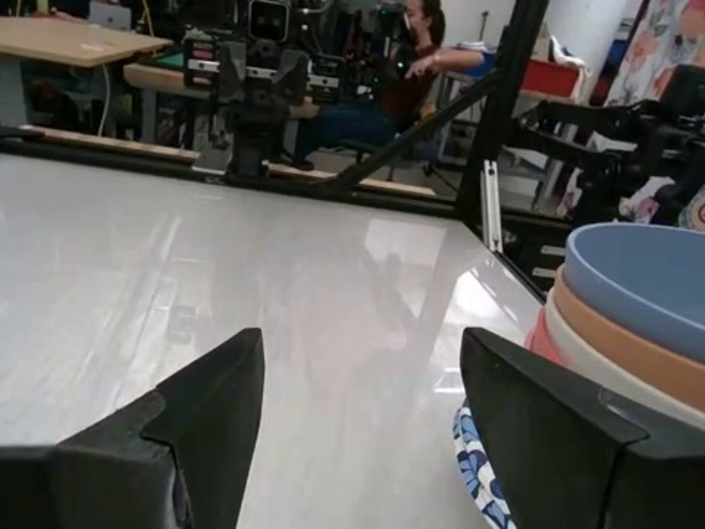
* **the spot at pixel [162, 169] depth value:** 0.74 metres.
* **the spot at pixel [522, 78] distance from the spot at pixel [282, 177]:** 0.40 metres.
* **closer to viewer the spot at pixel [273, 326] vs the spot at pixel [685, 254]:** The spot at pixel [685, 254].
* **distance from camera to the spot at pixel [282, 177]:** 0.80 metres.
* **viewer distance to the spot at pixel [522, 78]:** 0.74 metres.
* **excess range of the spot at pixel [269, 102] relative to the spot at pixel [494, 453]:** 0.48 metres.
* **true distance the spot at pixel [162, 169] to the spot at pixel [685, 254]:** 0.69 metres.
